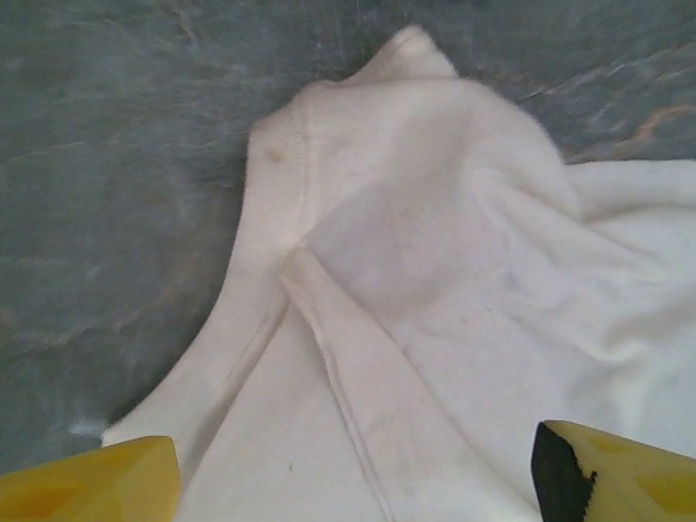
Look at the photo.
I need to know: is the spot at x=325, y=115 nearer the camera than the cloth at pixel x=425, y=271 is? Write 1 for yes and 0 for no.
1
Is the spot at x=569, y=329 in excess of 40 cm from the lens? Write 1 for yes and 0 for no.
0
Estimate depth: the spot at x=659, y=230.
25.2 cm
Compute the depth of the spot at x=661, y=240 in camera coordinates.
25.4 cm
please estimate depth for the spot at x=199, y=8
18.2 cm
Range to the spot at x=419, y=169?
20.4 cm
